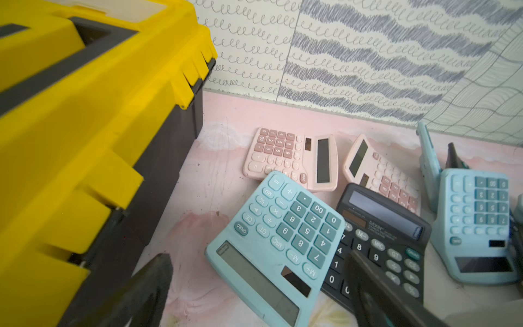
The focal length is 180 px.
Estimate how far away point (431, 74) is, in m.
0.426
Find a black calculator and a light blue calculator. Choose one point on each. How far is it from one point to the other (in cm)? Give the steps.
Black calculator: pixel (385, 232), depth ~ 25.3 cm
Light blue calculator: pixel (271, 253), depth ~ 20.6 cm
Gap across the image ~ 16.2 cm
Depth gap = 25.3 - 20.6 = 4.7 cm
Straight-line distance = sqrt(gap across the image**2 + depth gap**2) = sqrt(16.2**2 + 4.7**2) = 16.9 cm
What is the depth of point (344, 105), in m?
0.488
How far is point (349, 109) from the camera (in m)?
0.498
